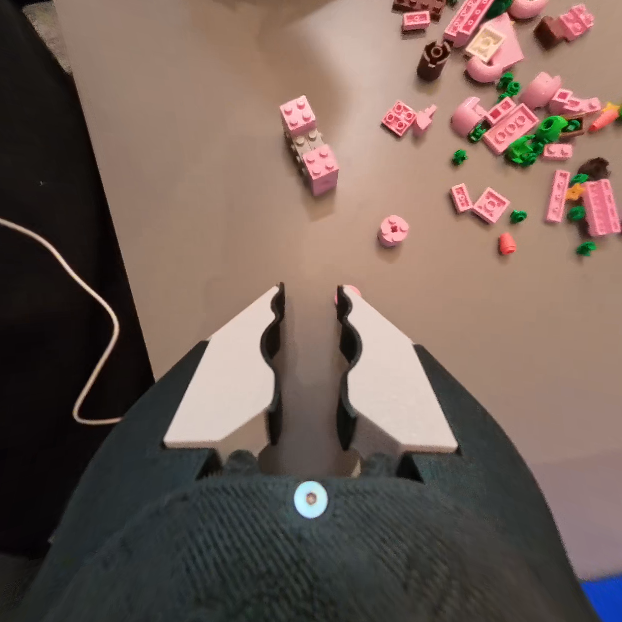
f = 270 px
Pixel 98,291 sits 17 cm from the camera.
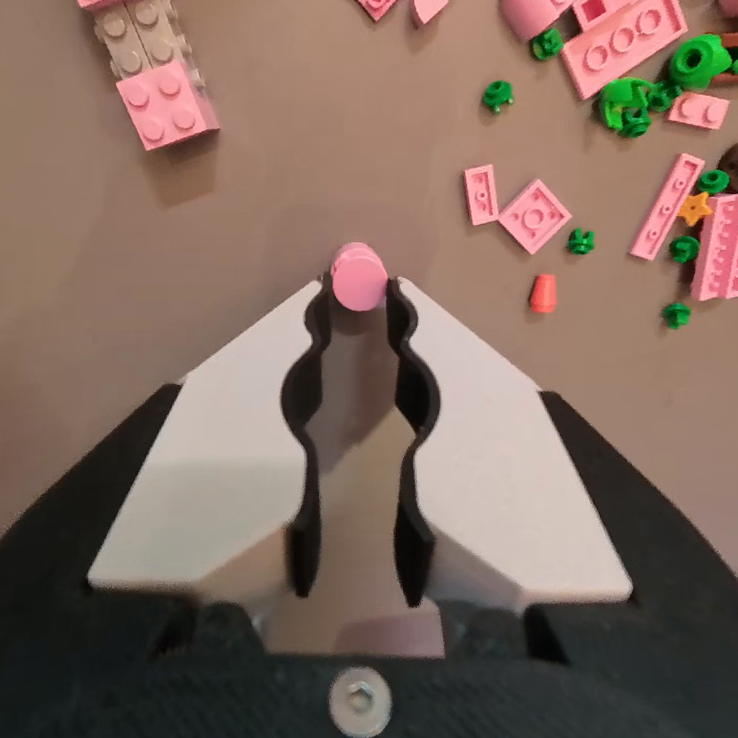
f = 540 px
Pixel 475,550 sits 7 cm from the camera.
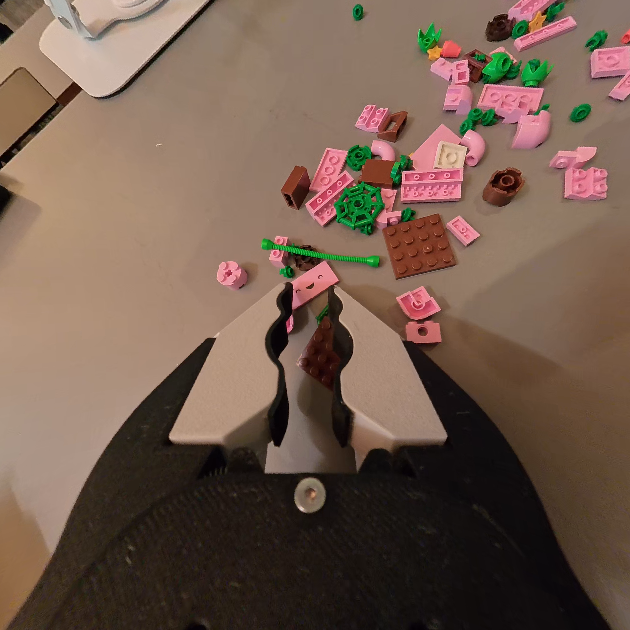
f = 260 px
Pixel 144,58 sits 24 cm from the camera.
